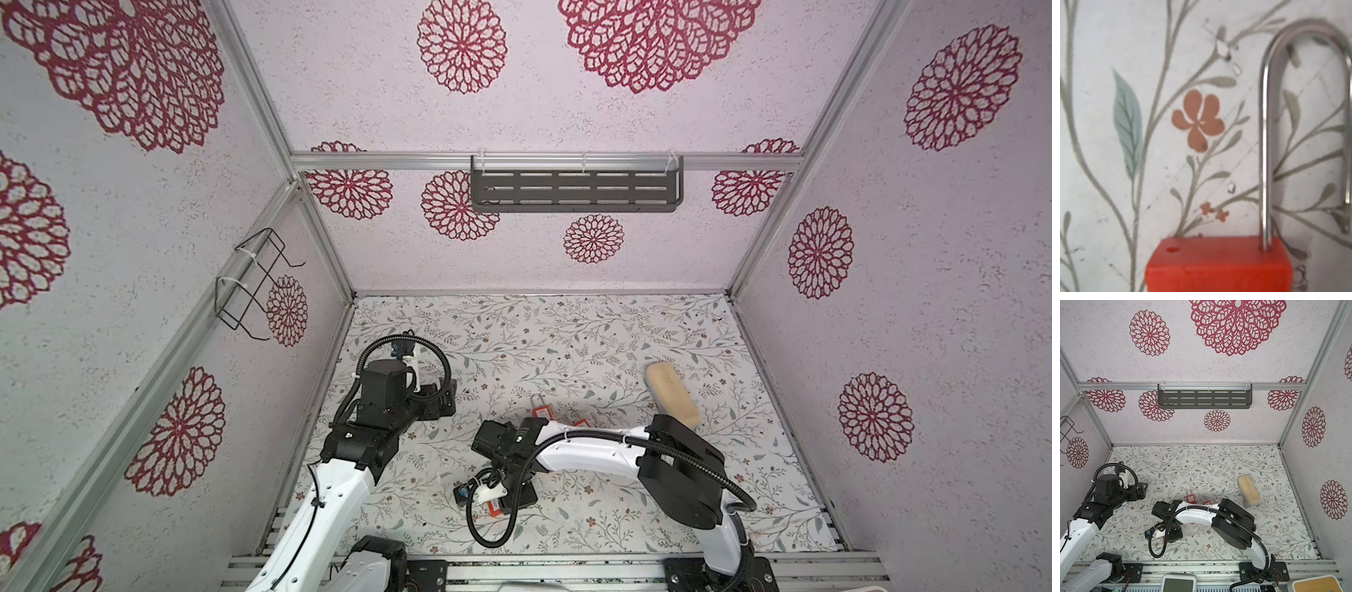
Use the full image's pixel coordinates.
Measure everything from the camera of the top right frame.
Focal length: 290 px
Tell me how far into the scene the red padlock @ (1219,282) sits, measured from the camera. 0.07 m.
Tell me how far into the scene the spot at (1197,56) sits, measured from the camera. 0.09 m.
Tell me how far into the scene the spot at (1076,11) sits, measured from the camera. 0.09 m.
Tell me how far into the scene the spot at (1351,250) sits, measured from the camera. 0.09 m.
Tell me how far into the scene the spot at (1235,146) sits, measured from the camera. 0.09 m.
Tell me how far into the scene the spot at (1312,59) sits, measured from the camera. 0.08 m.
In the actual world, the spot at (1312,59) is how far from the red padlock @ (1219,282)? 0.06 m.
